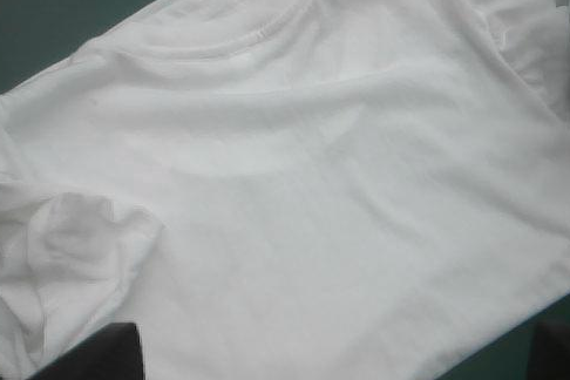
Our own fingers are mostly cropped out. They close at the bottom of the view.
For alignment with the fabric seen at column 312, row 163, is a rightward move of the end effector required? Write 1 for yes and 0 for no.
0
